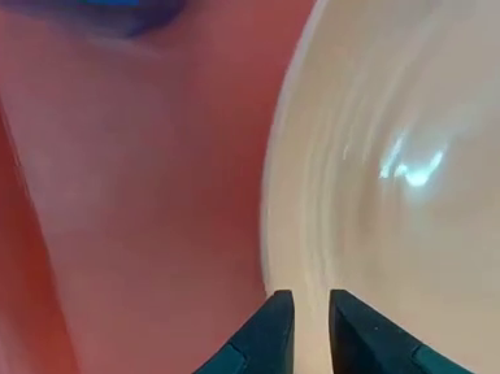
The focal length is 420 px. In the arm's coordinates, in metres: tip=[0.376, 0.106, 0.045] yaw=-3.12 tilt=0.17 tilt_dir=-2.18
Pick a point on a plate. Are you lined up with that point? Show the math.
Plate: pixel (477, 188)
Where the gripper would land: (295, 267)
Offset right in the image: about 0.070 m
Offset up in the image: about 0.026 m
Image right, in the arm's axes = (cos(yaw), sin(yaw)) = (cos(-3.12), sin(-3.12)) = (-1.000, -0.022)
Image up, in the arm's axes = (-sin(yaw), cos(yaw)) = (0.022, -1.000)
Move = offset right * image right + offset up * image up = 0.070 * (-1.000, -0.022) + 0.026 * (0.022, -1.000) = (-0.069, -0.028) m
Goal = tip + move = (0.376, 0.106) + (-0.069, -0.028) = (0.307, 0.078) m
Length of the move = sqrt((-0.069)^2 + (-0.028)^2) = 0.074 m
Lined up (within 0.02 m)? 0.074 >= 0.02, so no
